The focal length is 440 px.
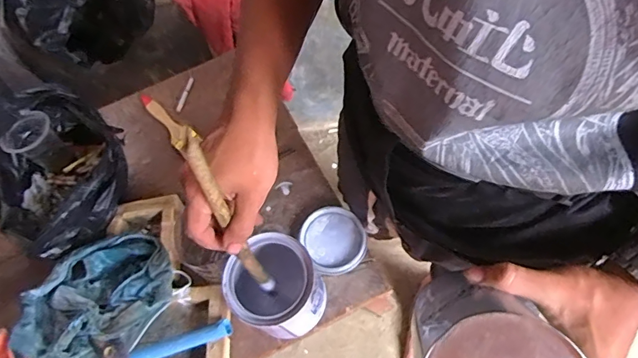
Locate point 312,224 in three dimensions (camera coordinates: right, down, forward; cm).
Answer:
(-0.8, 6.5, 63.6)

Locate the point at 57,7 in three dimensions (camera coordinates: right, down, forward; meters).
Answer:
(-0.416, -0.274, 0.685)

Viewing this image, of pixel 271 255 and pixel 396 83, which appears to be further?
pixel 271 255

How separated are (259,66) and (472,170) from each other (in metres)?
0.188

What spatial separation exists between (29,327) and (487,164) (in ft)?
1.779

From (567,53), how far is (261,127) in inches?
9.15

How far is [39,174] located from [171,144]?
0.196 m

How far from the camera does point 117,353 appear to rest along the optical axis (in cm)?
52.2

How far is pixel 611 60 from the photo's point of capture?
0.618 ft

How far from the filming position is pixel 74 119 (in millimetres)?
665

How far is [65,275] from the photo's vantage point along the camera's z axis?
1.899 ft

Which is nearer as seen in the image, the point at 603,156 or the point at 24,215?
the point at 603,156

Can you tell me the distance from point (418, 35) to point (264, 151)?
0.179 meters

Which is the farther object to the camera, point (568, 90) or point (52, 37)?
point (52, 37)

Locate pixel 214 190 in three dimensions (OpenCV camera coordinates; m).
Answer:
(-0.082, 0.008, 0.343)

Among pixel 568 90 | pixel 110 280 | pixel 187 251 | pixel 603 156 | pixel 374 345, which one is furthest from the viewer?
pixel 374 345

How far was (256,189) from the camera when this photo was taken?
1.209 ft

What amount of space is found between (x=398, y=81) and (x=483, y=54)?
6.0 centimetres

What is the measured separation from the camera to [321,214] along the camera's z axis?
25.24 inches

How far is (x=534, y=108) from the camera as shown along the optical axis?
21.7 cm

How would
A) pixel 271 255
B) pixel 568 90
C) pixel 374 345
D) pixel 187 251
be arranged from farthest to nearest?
pixel 374 345 → pixel 187 251 → pixel 271 255 → pixel 568 90

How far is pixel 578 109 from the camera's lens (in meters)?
0.210

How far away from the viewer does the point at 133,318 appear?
1.784 ft
